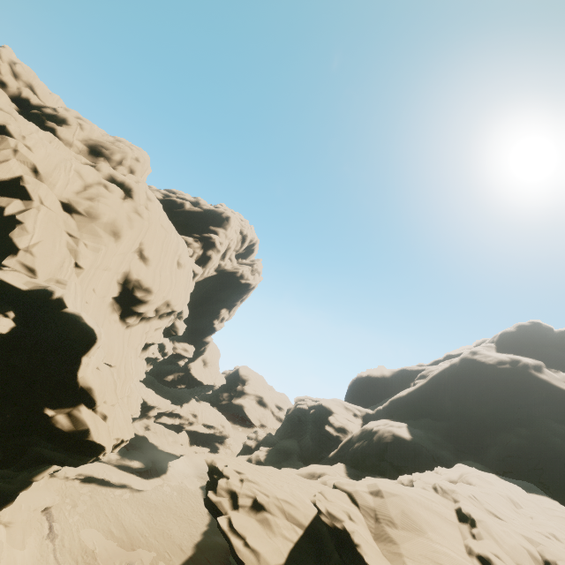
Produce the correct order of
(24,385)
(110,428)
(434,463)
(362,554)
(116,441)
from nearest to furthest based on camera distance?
(24,385) < (362,554) < (110,428) < (116,441) < (434,463)

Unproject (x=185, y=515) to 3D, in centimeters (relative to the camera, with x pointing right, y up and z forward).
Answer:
(-1261, -3034, 3684)

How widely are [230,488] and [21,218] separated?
2078 cm

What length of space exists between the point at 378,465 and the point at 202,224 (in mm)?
43396

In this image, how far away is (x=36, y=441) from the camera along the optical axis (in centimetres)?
1257

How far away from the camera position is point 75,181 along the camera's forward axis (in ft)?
76.0

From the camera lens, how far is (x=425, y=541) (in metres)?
13.5

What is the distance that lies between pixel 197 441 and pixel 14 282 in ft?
199

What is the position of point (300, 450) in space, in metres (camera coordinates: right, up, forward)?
(3.25, -30.21, 50.75)

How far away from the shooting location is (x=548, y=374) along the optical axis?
41094 mm

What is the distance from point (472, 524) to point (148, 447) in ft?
147

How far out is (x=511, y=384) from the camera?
40.4 meters

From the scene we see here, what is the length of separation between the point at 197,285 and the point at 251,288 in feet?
43.1

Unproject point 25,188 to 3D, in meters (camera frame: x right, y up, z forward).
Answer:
(-16.74, 6.12, 18.38)

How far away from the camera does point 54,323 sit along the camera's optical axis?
1304cm

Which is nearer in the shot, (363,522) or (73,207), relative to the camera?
(363,522)

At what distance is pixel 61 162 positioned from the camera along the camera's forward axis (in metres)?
23.0

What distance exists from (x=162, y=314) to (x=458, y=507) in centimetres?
2678

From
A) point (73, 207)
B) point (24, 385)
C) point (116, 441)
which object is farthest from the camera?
point (73, 207)

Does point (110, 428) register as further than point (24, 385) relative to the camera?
Yes

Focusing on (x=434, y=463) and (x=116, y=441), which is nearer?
(x=116, y=441)

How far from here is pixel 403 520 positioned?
579 inches

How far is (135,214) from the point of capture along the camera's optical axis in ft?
81.8
